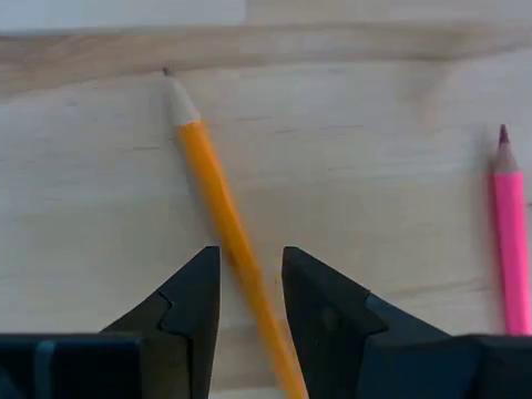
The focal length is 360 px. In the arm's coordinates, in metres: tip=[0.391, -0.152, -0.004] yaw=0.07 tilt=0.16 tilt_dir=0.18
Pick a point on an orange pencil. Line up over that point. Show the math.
Orange pencil: pixel (205, 166)
Where the gripper would land: (253, 258)
Offset right in the picture ≈ -0.015 m
Offset up in the picture ≈ 0.030 m
Picture right, in the arm's axes = (cos(yaw), sin(yaw)) = (cos(0.07), sin(0.07)) = (0.998, 0.070)
Picture up, in the arm's axes = (-sin(yaw), cos(yaw)) = (-0.070, 0.998)
Move = offset right * picture right + offset up * picture up = -0.015 * (0.998, 0.070) + 0.030 * (-0.070, 0.998) = (-0.017, 0.029) m
Goal = tip + move = (0.391, -0.152) + (-0.017, 0.029) = (0.374, -0.123) m
Length of the move = sqrt((-0.017)^2 + 0.029^2) = 0.034 m
Lined up to begin with (within 0.02 m)? 0.034 >= 0.02, so no
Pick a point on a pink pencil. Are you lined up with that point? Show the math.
Pink pencil: pixel (510, 244)
Where the gripper would land: (253, 258)
Offset right in the picture ≈ 0.094 m
Offset up in the picture ≈ -0.003 m
Picture right, in the arm's axes = (cos(yaw), sin(yaw)) = (cos(0.07), sin(0.07)) = (0.998, 0.070)
Picture up, in the arm's axes = (-sin(yaw), cos(yaw)) = (-0.070, 0.998)
Move = offset right * picture right + offset up * picture up = 0.094 * (0.998, 0.070) + (-0.003) * (-0.070, 0.998) = (0.094, 0.004) m
Goal = tip + move = (0.391, -0.152) + (0.094, 0.004) = (0.485, -0.148) m
Length of the move = sqrt(0.094^2 + 0.004^2) = 0.094 m
Lined up (within 0.02 m)? 0.094 >= 0.02, so no
